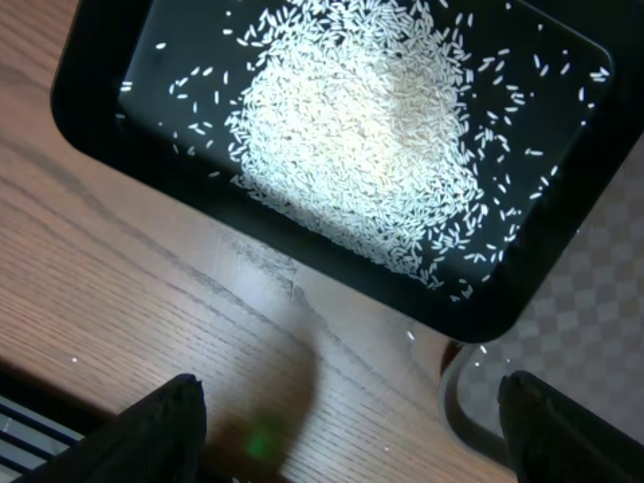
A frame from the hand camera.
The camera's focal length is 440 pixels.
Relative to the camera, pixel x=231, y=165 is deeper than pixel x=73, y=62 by 41 mm.
